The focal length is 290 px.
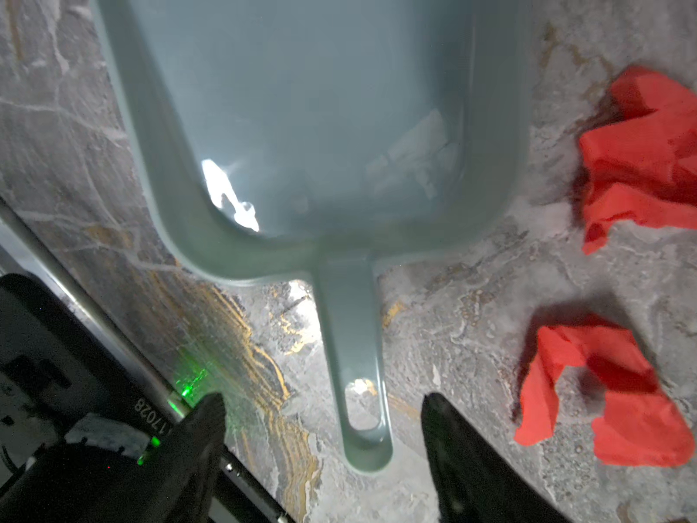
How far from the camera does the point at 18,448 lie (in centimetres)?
12.7

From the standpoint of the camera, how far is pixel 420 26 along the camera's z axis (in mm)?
97

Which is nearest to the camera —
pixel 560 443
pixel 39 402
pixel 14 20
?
pixel 14 20

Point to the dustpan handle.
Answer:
[355,345]

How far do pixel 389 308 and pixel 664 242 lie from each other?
0.114 m

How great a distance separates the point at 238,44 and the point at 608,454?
21.5 centimetres

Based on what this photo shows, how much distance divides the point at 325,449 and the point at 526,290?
0.125 meters

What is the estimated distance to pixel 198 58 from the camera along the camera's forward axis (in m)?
0.095

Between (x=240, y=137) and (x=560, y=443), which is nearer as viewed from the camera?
(x=240, y=137)

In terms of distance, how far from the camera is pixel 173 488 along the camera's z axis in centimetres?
6.1

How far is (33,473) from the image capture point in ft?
0.372

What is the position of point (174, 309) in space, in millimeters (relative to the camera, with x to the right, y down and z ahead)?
(-80, 20, 129)

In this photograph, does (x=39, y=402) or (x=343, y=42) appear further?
(x=39, y=402)

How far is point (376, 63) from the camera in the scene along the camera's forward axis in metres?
0.100

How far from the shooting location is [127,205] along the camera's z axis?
111 mm

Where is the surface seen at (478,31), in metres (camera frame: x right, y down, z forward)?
(0.043, -0.072, 0.098)

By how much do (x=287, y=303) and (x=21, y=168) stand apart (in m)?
0.117

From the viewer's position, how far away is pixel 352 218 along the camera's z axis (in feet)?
0.389
